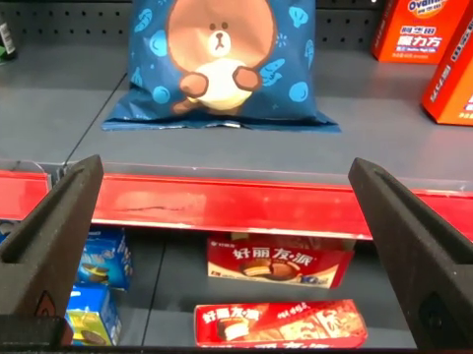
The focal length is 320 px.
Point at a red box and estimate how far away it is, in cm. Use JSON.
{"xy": [321, 324], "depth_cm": 47.0}
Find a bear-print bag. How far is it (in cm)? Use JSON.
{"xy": [221, 53], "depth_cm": 25.9}
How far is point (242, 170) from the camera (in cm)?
25.1
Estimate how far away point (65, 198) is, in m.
0.097
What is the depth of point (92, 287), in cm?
47.0
